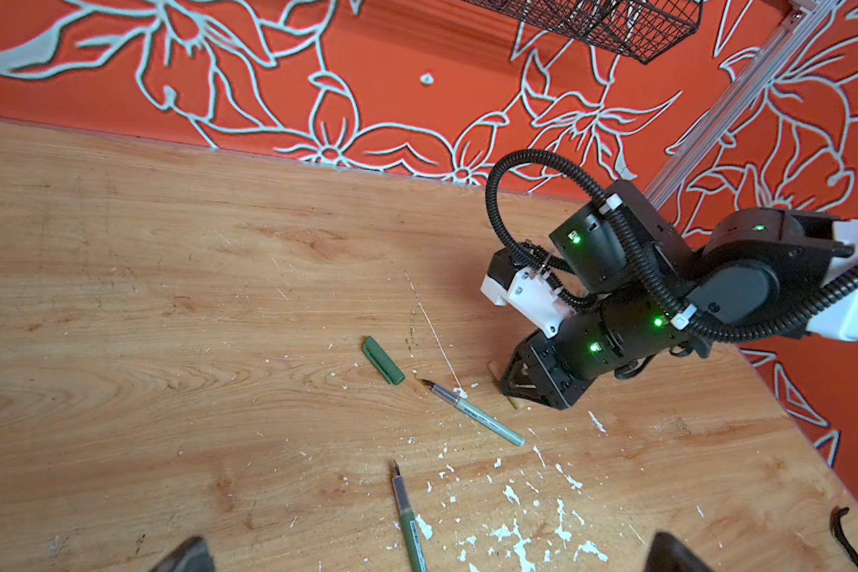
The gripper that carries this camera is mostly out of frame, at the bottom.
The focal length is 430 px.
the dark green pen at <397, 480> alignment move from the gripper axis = Left: 0.020 m, down: 0.206 m
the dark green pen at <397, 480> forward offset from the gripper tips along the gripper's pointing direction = 0.215 m
